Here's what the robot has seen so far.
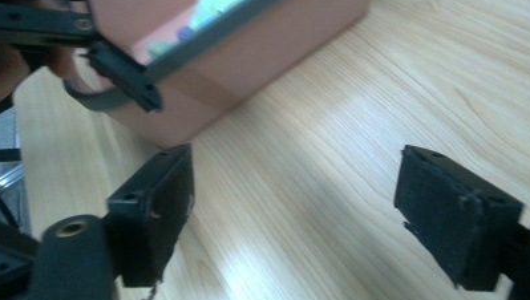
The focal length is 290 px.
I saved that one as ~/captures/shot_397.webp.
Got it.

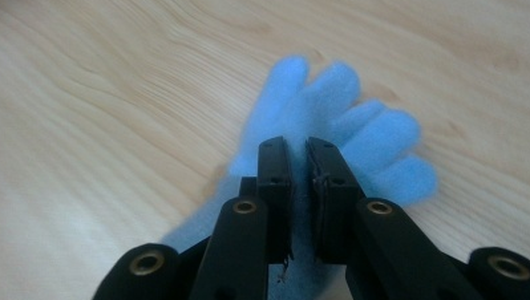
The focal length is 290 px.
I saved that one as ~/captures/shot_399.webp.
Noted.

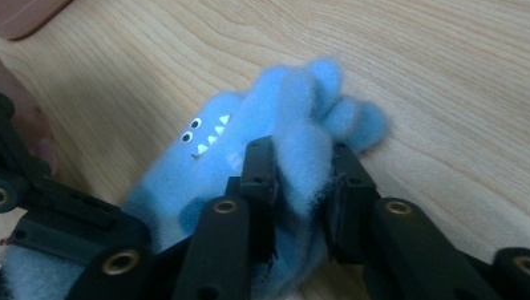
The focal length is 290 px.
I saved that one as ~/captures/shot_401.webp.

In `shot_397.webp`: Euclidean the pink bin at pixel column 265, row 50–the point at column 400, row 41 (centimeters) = 11.8
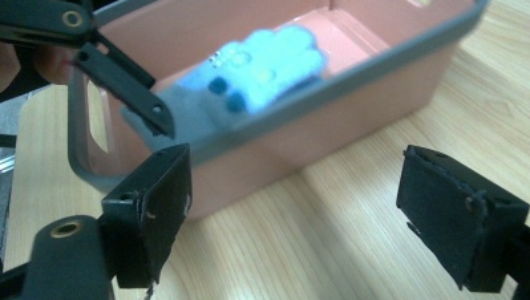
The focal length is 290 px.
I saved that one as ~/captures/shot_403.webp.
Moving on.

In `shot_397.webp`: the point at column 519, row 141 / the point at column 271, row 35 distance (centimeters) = 18.3
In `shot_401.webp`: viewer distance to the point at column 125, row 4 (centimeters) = 19.8
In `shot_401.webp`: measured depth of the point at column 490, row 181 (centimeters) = 9.6
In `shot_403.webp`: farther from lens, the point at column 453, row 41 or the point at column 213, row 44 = point at column 213, row 44
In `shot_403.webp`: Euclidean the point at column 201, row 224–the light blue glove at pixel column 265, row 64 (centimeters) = 12.6
